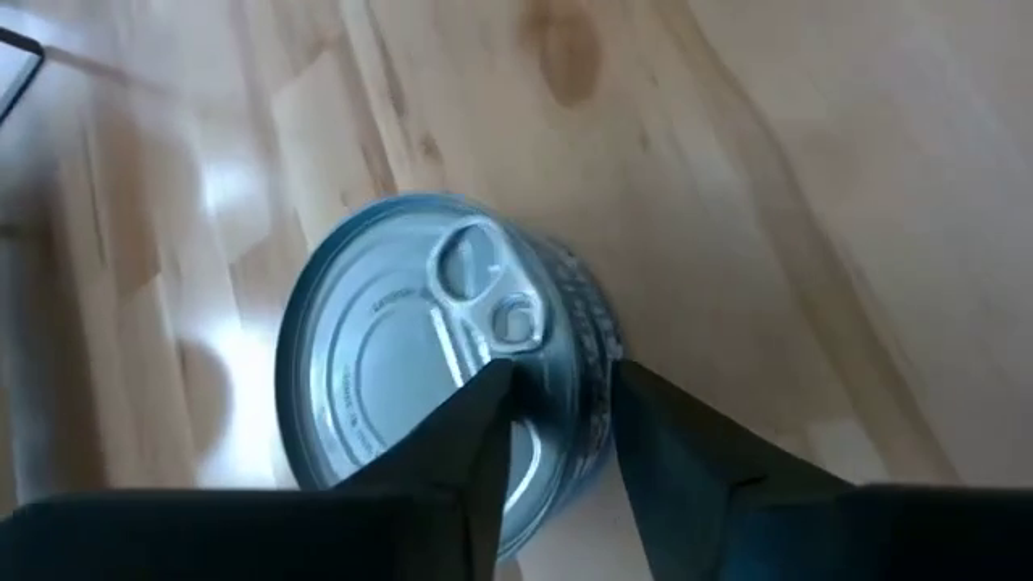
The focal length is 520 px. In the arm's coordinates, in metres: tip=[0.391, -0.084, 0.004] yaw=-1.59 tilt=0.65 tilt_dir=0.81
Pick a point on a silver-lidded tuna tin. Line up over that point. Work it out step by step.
Silver-lidded tuna tin: pixel (436, 363)
Spot straight below the gripper: (568, 387)
Error right in the picture ≈ -0.027 m
Error up in the picture ≈ 0.004 m
Picture right, in the arm's axes = (cos(yaw), sin(yaw)) = (cos(-1.59), sin(-1.59)) = (-0.019, -1.000)
Picture up, in the arm's axes = (-sin(yaw), cos(yaw)) = (1.000, -0.019)
Move = error right · picture right + error up · picture up = -0.027 · (-0.019, -1.000) + 0.004 · (1.000, -0.019) = (0.005, 0.027) m
Goal = tip + move = (0.391, -0.084) + (0.005, 0.027) = (0.396, -0.057) m
Distance to move = √(0.005² + 0.027²) = 0.027 m
Lined up before the move (within 0.02 m)? 0.027 ≥ 0.02, so no
